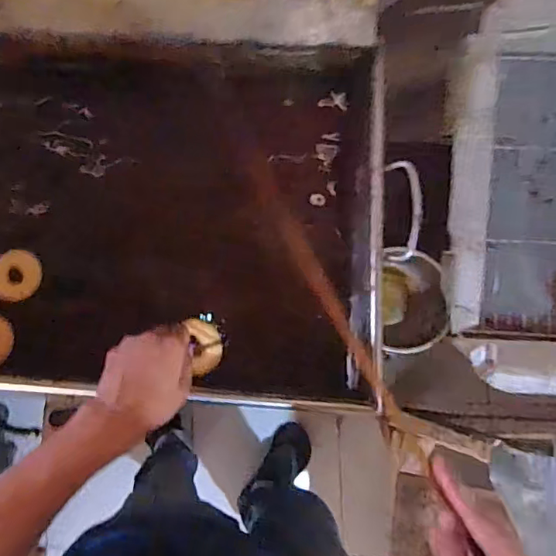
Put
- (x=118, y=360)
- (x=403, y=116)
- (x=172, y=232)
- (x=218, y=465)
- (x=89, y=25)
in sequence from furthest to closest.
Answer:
(x=218, y=465), (x=403, y=116), (x=172, y=232), (x=89, y=25), (x=118, y=360)

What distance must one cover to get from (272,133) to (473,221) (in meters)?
0.283

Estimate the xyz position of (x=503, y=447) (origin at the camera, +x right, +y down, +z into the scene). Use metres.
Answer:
(0.343, 0.269, 0.967)

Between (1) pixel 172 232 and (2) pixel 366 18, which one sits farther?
(1) pixel 172 232

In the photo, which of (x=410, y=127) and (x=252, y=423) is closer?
(x=410, y=127)

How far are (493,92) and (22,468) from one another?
0.685 meters

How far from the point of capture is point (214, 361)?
2.367ft

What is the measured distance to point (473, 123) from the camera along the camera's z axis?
726 millimetres

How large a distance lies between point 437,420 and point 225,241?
2.665 feet

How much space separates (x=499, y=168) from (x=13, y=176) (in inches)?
27.87

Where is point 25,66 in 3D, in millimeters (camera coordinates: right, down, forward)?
(-355, -300, 669)

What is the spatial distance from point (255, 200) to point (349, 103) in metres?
0.201

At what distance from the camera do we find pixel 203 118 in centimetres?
73.2

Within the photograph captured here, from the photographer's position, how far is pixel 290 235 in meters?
0.794

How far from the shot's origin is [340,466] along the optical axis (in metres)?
1.571

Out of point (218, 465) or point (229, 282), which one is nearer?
point (229, 282)

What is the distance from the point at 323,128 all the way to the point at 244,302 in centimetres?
28.0

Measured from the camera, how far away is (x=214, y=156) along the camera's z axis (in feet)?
2.478

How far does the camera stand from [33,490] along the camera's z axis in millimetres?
431

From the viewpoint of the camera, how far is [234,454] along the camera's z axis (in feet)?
4.865

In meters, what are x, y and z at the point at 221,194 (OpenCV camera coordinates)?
(-0.088, -0.124, 0.773)

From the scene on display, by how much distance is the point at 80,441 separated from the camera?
46.7 centimetres

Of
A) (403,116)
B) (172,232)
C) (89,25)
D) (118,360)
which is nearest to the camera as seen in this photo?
(118,360)
